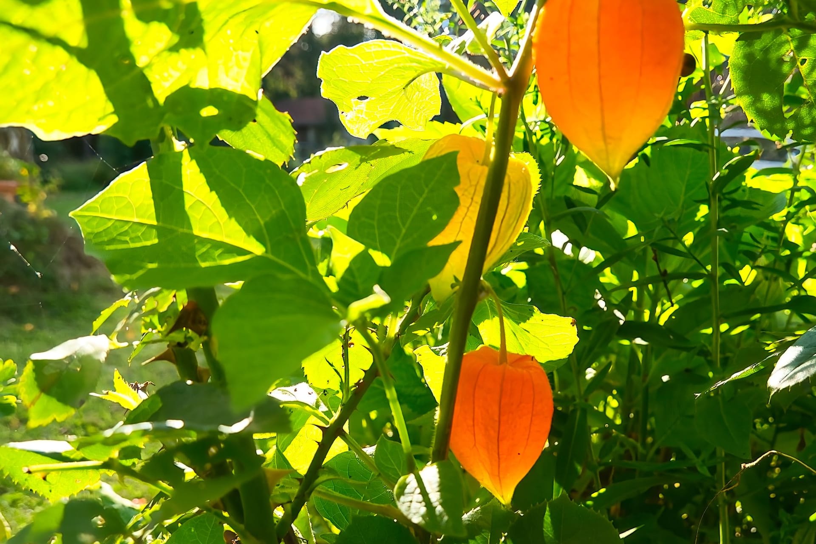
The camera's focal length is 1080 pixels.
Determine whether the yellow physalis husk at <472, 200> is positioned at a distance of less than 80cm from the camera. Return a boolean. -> True
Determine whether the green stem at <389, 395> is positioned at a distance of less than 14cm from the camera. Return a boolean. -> False
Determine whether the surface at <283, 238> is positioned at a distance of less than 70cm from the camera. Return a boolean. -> True
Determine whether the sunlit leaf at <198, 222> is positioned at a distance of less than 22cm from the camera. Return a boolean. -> False
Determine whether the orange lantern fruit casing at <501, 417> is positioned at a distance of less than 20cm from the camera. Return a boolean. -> False
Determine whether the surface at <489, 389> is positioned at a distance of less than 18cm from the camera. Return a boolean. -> False
